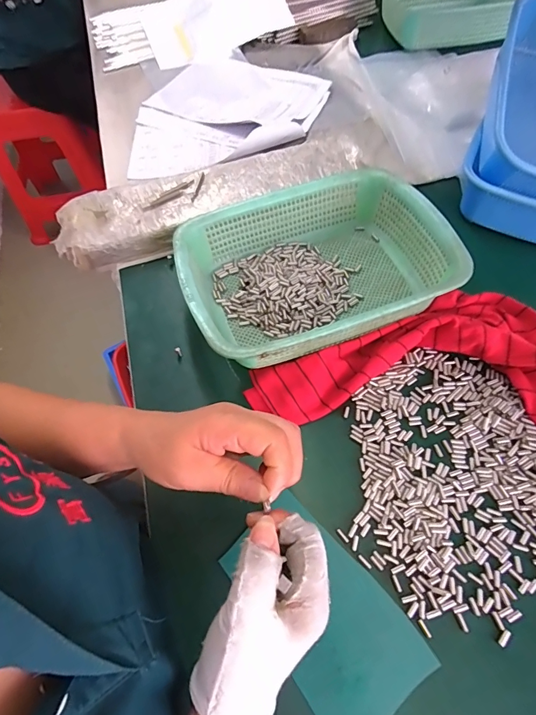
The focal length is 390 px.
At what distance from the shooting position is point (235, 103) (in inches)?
27.71

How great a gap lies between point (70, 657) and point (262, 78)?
88.0 cm

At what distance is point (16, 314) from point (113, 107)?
1.171 m

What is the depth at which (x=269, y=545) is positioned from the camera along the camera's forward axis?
239 millimetres

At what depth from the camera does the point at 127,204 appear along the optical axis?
0.539 m

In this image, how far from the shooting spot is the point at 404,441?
0.402m

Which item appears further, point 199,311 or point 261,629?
point 199,311

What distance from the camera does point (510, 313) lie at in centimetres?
45.4

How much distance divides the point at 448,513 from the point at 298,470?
0.189 metres

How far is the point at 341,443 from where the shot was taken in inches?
16.00

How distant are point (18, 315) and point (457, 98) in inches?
64.96

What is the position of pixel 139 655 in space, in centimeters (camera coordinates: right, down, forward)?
(-6.9, 15.9, 21.0)

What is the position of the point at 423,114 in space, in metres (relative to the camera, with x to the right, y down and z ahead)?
(0.262, -0.408, 0.659)

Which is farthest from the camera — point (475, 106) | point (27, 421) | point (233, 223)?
point (475, 106)

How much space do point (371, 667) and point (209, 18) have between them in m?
1.091

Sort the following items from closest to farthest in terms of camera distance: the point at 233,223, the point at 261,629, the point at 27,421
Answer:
the point at 261,629 → the point at 27,421 → the point at 233,223

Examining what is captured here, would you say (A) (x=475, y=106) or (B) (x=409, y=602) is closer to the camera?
(B) (x=409, y=602)

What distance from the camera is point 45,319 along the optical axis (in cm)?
163.3

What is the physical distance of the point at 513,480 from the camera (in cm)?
37.7

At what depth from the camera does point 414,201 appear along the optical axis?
1.520 feet

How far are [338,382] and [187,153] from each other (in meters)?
0.489

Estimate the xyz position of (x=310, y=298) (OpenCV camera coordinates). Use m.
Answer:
(0.052, -0.073, 0.479)

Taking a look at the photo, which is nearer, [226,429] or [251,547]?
[251,547]
